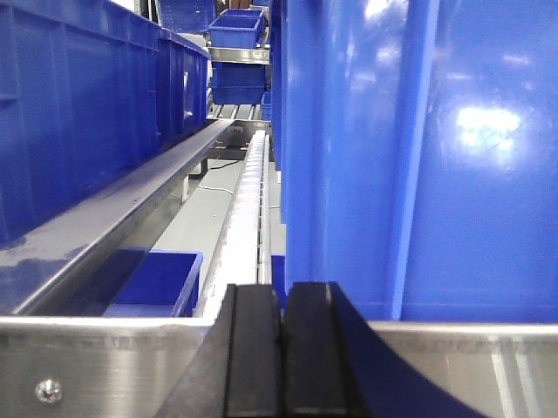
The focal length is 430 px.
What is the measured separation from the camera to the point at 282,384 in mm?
76

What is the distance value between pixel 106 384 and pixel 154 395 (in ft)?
0.062

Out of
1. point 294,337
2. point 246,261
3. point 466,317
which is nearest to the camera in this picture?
point 294,337

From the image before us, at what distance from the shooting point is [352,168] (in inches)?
6.71

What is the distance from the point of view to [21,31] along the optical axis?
23.3cm

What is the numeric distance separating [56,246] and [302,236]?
0.541ft

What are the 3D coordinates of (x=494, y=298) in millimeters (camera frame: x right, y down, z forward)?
(98, 48, 195)

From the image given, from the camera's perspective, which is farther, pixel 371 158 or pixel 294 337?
pixel 371 158

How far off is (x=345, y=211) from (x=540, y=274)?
0.306 feet

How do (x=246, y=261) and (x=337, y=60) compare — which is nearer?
(x=337, y=60)

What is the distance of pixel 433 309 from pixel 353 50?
0.121 meters

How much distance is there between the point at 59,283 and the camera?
0.759ft

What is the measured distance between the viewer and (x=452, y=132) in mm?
168

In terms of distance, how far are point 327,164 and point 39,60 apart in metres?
0.191

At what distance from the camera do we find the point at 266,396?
72mm

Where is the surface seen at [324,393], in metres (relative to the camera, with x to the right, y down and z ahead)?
(0.008, 0.034, 0.074)

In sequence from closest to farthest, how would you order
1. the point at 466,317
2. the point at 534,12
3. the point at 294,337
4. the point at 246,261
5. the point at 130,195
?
the point at 294,337, the point at 534,12, the point at 466,317, the point at 246,261, the point at 130,195

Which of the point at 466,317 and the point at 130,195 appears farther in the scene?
the point at 130,195

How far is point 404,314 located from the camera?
19.5cm

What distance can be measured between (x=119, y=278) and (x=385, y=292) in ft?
0.674

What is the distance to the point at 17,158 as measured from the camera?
9.40 inches

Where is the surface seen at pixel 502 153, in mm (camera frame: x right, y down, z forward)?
(90, -16, 171)

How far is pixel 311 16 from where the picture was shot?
165 mm
